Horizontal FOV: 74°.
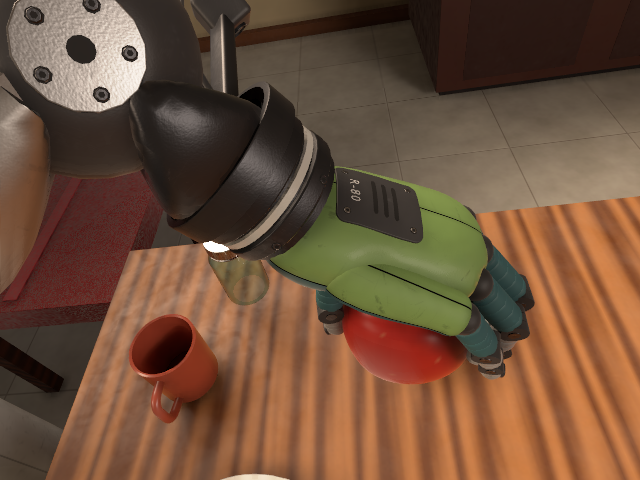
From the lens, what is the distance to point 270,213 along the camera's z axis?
14.9cm

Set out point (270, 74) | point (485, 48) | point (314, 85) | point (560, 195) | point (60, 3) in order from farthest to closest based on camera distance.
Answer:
point (270, 74) → point (314, 85) → point (485, 48) → point (560, 195) → point (60, 3)

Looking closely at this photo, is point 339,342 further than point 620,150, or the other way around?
point 620,150

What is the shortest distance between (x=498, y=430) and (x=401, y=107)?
6.586ft

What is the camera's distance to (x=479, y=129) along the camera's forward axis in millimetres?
2043

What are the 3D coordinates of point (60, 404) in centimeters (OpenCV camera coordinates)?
(-88.2, 55.9, 144.0)

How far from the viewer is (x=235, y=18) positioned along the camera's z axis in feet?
0.68

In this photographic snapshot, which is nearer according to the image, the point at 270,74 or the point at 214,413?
the point at 214,413

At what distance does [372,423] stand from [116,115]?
497mm

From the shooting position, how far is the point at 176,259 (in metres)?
0.75

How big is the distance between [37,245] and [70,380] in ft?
1.93

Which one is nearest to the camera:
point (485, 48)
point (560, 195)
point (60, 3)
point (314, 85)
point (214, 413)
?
point (60, 3)

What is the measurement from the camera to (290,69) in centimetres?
271.8

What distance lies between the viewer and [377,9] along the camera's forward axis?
291.6 cm

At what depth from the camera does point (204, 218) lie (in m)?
0.14

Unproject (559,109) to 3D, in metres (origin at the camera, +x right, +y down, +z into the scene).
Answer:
(1.159, -0.631, 2.049)

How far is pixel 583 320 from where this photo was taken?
1.855 ft

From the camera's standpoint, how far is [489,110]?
83.76 inches

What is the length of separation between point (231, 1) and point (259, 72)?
275.2 cm

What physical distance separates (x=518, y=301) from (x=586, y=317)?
0.43m

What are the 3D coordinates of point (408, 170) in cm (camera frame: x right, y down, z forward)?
(40.4, -31.7, 193.2)

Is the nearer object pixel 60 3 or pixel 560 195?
pixel 60 3

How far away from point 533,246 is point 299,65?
95.11 inches
